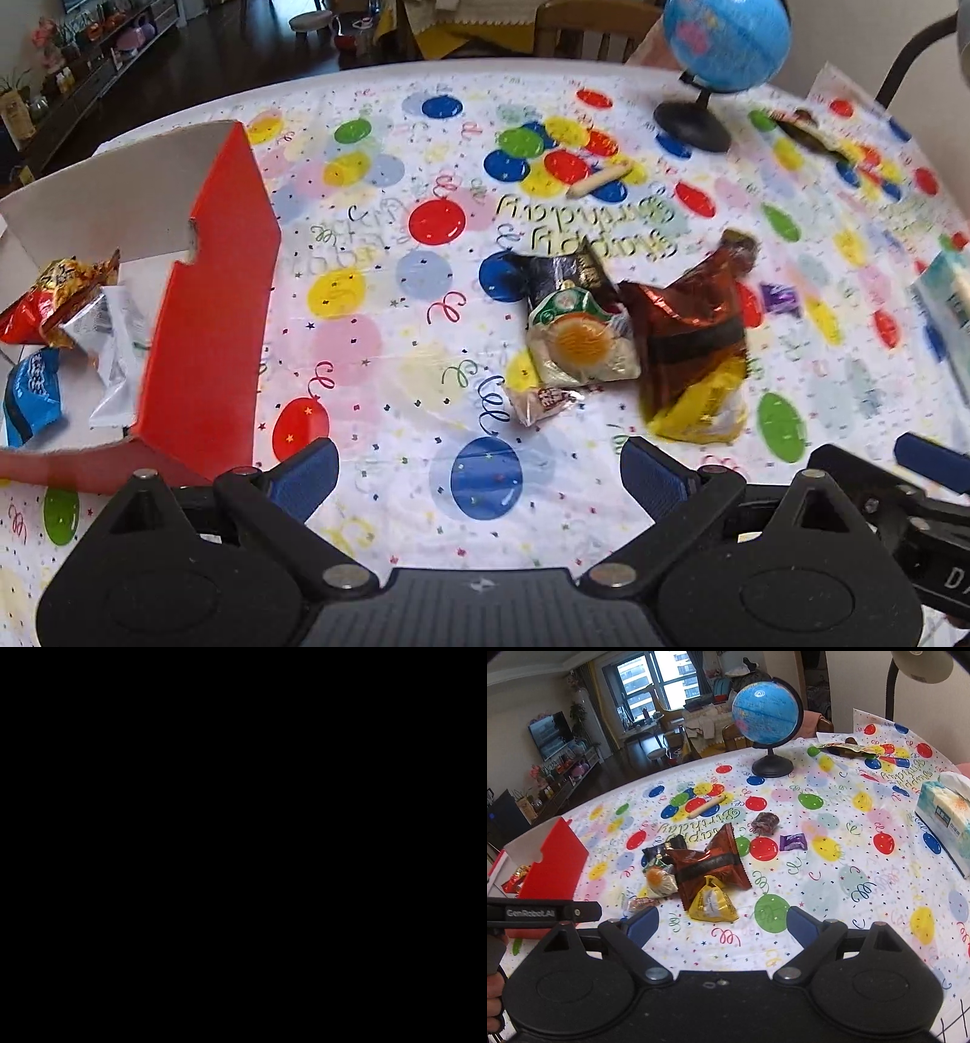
(1) camera distance: the spot at pixel (x=678, y=1026) less than the brown foil bag at pixel (x=711, y=862)? Write 1 for yes and 0 for no.
Solution: 1
(2) Not the pixel distance, the real one: how far is the purple sweet at pixel (x=794, y=842) from the brown foil bag at pixel (x=711, y=862)? Tell me briefly.
Solution: 5.2 inches
(3) If I'm looking through this camera, how far away is the spot at pixel (x=832, y=750)? Answer in a sentence.
Solution: The depth is 19.1 inches.
(4) what depth is the spot at pixel (x=765, y=881) at
Tell me briefly.
Solution: Close to 11.2 inches.
(5) Is the camera closer to the yellow pouch at pixel (x=712, y=903) than to the purple sweet at pixel (x=794, y=842)? Write 1 for yes and 0 for no.
Solution: 1
